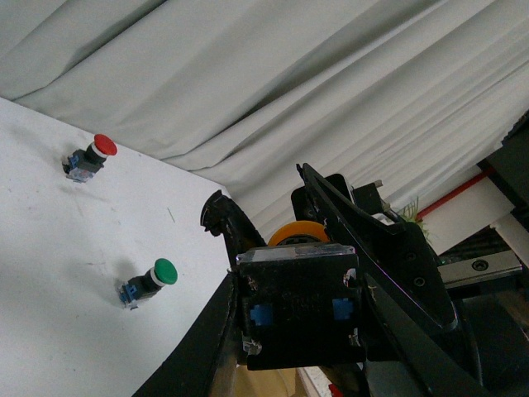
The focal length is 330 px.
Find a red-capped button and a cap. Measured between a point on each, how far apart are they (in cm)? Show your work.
Red-capped button: at (105, 145), depth ≈ 48.2 cm
Cap: at (166, 273), depth ≈ 44.4 cm
Offset in the image plane ≈ 20.7 cm
Depth offset = 48.2 - 44.4 = 3.8 cm
Distance = sqrt(offset in the image plane^2 + depth offset^2) = sqrt(20.7^2 + 3.8^2) = 21.0 cm
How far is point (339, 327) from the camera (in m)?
0.085
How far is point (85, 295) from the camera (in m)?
0.394
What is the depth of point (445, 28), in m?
0.753
